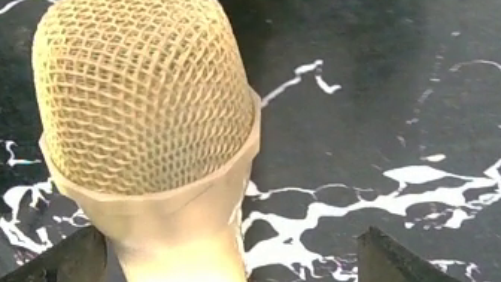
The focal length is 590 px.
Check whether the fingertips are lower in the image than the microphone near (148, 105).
yes

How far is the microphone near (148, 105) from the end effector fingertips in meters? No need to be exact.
0.05

